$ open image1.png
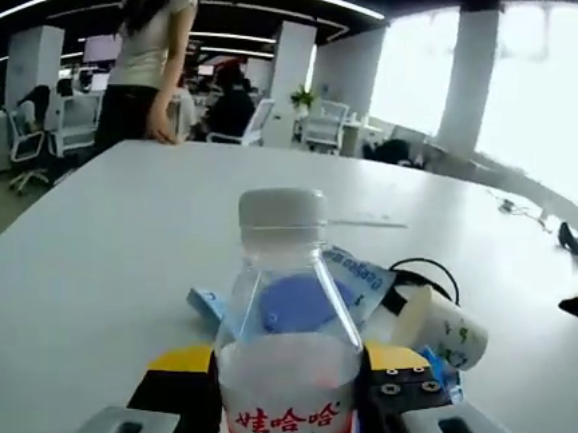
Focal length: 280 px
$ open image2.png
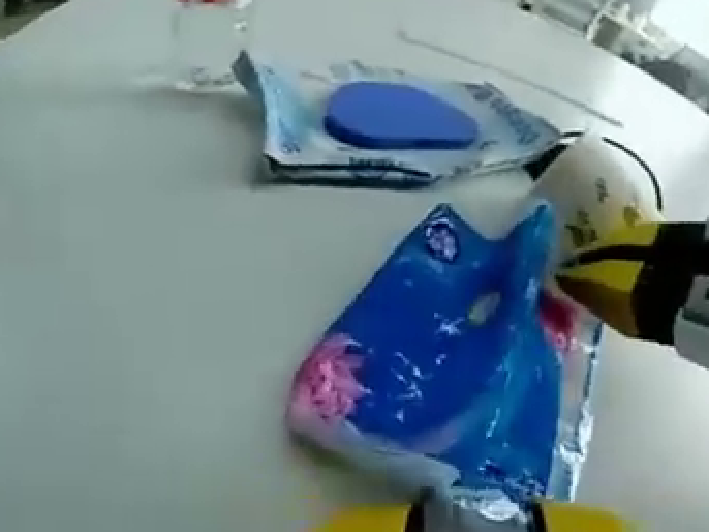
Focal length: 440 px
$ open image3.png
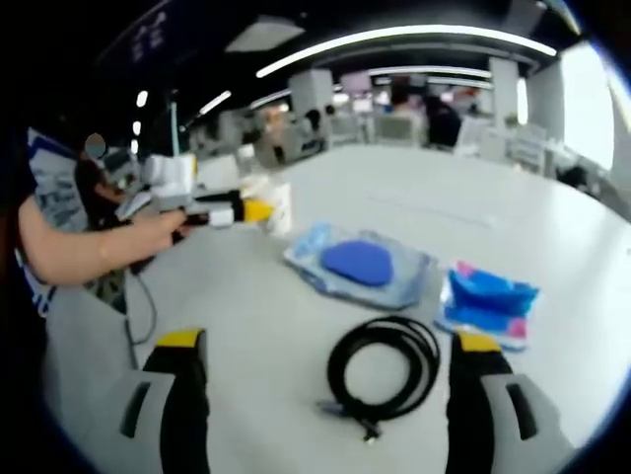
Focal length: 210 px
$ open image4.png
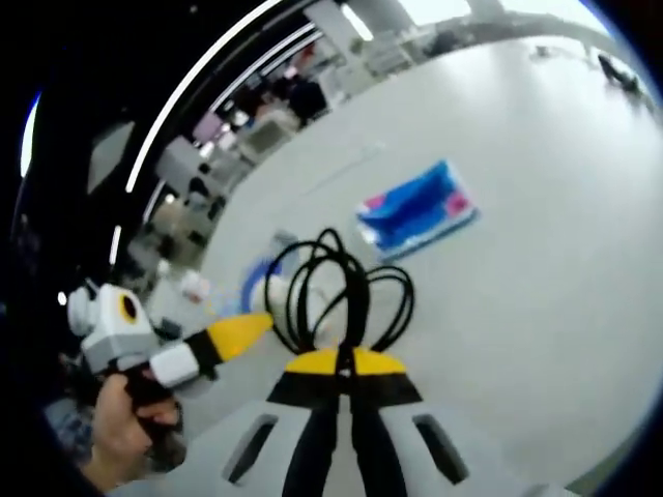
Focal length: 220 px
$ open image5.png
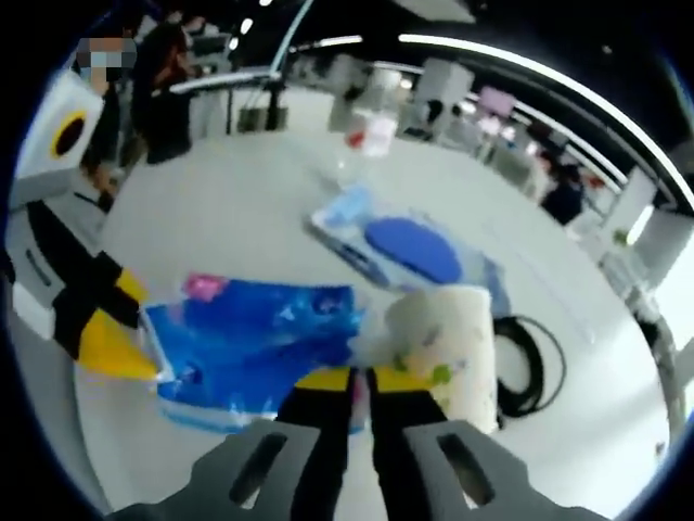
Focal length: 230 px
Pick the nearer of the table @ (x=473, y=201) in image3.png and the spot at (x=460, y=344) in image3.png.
The spot at (x=460, y=344) in image3.png.
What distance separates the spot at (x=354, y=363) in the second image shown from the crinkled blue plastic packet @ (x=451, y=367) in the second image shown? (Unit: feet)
0.1 feet.
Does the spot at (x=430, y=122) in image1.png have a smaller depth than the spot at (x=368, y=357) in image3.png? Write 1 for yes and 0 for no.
0
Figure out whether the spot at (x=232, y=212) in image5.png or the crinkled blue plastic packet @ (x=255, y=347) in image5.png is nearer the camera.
The crinkled blue plastic packet @ (x=255, y=347) in image5.png.
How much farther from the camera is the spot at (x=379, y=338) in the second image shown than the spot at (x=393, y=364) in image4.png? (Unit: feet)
0.2 feet.
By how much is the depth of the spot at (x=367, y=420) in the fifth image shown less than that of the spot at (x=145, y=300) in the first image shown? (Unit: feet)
0.5 feet.
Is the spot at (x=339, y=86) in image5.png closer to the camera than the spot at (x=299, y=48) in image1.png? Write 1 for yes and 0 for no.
1
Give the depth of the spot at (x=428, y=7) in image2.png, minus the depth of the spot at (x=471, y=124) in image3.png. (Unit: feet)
-2.7 feet.
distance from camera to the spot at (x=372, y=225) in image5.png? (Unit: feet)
0.8 feet.
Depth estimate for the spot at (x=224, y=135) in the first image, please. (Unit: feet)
6.9 feet.
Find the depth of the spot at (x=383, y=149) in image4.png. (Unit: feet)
1.3 feet.
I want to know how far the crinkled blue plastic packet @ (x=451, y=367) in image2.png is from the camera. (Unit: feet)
0.5 feet.
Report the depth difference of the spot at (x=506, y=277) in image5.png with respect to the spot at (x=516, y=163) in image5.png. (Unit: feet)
-4.3 feet.
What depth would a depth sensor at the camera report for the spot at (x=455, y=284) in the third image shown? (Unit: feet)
0.7 feet.
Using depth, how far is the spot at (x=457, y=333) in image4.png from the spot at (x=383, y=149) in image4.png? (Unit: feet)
1.2 feet.
